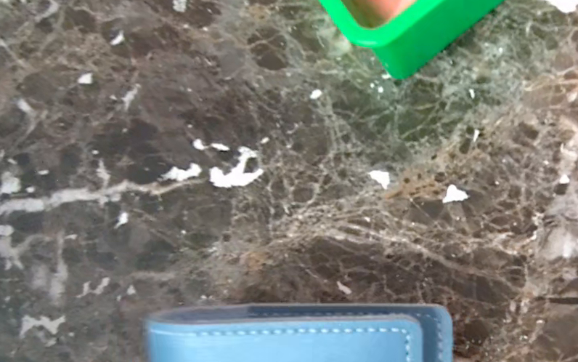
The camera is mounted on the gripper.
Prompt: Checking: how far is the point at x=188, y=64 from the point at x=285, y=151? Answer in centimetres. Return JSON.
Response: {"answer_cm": 5.5}

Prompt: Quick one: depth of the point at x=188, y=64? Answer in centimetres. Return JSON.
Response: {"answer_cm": 22.9}

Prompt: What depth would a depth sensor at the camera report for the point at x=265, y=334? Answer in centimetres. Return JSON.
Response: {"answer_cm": 12.1}

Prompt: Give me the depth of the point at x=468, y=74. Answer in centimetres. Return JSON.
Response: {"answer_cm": 18.1}

